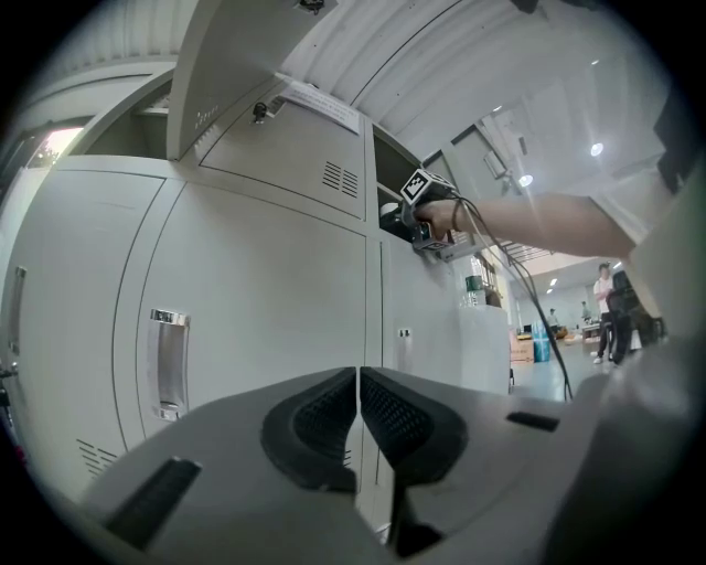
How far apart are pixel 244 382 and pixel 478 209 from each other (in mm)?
428

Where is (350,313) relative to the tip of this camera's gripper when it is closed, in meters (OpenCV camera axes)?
(-0.014, -0.013, 0.104)

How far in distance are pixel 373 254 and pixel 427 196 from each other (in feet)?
0.581

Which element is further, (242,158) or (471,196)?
(471,196)

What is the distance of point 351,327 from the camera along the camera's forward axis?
210 millimetres

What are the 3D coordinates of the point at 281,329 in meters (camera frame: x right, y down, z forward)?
(-0.077, 0.049, 0.163)

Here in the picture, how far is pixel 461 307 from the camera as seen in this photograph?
0.431m

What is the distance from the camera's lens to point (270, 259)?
0.172 meters

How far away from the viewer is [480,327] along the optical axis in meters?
0.384

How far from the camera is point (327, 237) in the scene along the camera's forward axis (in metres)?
0.221

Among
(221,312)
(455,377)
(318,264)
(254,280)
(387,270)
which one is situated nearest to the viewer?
(221,312)

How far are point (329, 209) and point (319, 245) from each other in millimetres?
66

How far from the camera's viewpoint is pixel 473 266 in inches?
21.67

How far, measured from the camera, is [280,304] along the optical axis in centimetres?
16.9

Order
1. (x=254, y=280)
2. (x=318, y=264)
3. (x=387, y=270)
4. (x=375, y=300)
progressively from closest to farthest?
(x=254, y=280)
(x=318, y=264)
(x=375, y=300)
(x=387, y=270)

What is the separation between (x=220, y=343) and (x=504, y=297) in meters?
5.417

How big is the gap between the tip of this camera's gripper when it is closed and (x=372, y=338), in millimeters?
119

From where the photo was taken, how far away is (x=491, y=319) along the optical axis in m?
0.409

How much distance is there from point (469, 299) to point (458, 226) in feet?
1.207

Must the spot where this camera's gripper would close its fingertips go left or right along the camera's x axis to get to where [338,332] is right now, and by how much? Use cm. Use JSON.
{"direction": "left", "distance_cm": 2.9}

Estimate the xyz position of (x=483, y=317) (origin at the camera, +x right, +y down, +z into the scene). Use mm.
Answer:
(353, 95, 386)

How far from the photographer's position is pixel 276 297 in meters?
0.168

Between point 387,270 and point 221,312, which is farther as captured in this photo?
point 387,270

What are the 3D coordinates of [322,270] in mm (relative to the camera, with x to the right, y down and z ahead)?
(-41, -15, 206)

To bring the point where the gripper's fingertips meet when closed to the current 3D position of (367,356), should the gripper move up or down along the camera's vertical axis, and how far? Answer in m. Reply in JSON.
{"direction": "down", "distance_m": 0.047}

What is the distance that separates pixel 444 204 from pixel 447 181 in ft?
0.199

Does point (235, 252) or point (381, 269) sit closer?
point (235, 252)
